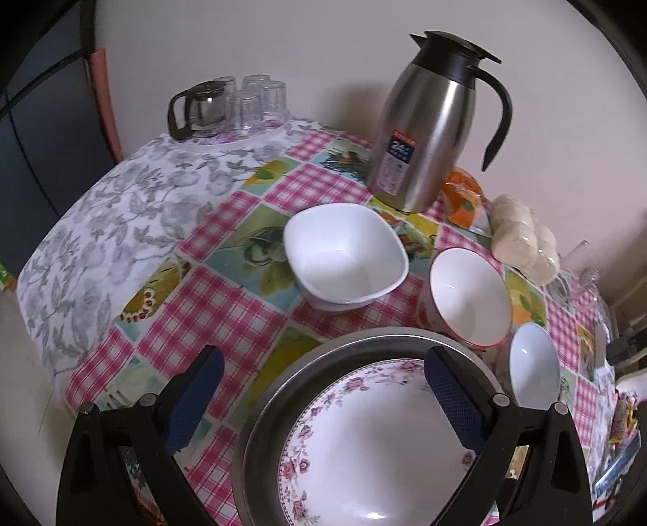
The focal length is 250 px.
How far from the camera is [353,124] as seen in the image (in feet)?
1.517

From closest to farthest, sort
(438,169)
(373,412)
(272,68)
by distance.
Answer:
(373,412)
(438,169)
(272,68)

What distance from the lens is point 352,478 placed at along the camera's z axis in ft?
0.489

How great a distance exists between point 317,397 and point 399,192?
0.954 ft

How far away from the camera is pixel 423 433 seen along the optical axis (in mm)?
171

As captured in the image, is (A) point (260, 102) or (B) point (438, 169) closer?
(B) point (438, 169)

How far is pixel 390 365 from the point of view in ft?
0.567

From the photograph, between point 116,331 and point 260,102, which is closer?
point 116,331

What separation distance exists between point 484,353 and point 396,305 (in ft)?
0.433

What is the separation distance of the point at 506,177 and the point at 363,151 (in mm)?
309

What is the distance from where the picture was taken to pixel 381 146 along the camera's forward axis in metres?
0.300

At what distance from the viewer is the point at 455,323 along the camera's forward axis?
10.28 inches

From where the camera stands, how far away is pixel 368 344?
17.7cm

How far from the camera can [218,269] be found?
0.261 metres

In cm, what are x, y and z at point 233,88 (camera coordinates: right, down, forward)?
(-18.6, -40.0, 38.5)

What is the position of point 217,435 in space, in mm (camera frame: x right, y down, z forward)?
(-93, 140, 175)

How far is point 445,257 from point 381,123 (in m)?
0.202
